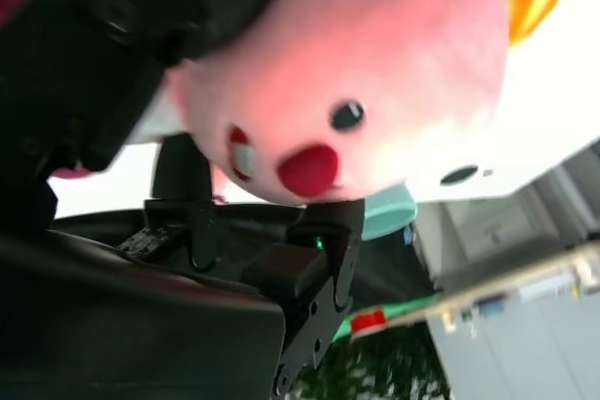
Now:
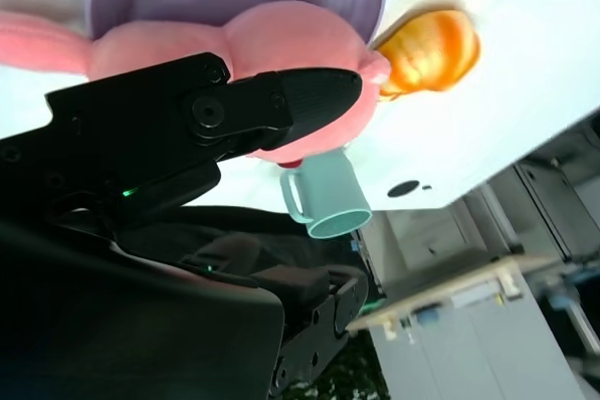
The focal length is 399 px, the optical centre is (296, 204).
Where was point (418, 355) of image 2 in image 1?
[481, 349]
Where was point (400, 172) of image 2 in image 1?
[456, 155]
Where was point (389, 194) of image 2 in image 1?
[442, 182]
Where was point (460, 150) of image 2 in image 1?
[530, 128]
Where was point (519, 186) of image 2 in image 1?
[598, 164]
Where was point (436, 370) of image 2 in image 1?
[502, 365]
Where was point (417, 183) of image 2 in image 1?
[476, 168]
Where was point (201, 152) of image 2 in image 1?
on the gripper
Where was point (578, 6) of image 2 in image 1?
out of view
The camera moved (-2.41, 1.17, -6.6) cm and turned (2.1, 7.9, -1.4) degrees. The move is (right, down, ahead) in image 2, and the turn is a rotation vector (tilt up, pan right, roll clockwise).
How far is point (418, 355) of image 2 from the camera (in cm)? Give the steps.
Match in image 1: (481, 349)
Lens distortion: small
With the camera's turn undone = (481, 349) rotated by (-2.1, -7.9, 1.4) degrees = (416, 362)
Disparity in y = 362 - 355 = 7 px, too small to triangulate
Estimated depth: about 230.6 cm
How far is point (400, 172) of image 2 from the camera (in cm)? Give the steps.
Match in image 1: (456, 155)
Lens distortion: small
With the camera's turn undone = (456, 155) rotated by (-2.1, -7.9, 1.4) degrees = (396, 175)
Disparity in x = 396 - 400 = -4 px, too small to triangulate
Estimated depth: about 61.4 cm
